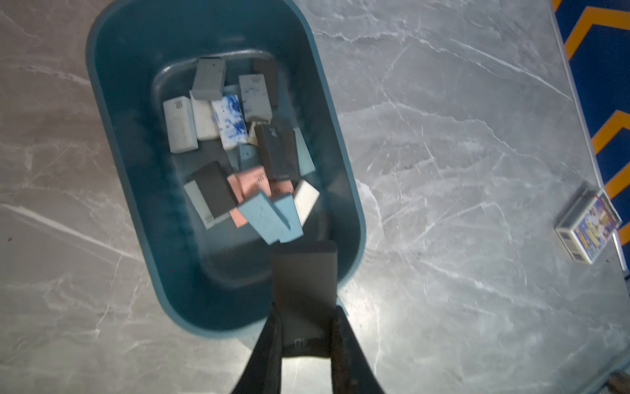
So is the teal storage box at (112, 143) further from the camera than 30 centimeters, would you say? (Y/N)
N
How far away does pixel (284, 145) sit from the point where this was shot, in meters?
Roughly 0.211 meters
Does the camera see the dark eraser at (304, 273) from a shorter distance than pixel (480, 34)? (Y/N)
Y
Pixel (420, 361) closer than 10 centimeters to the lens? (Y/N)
N
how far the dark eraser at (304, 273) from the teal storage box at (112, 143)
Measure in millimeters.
Roughly 158 millimeters
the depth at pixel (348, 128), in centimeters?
Roughly 25.9 centimeters
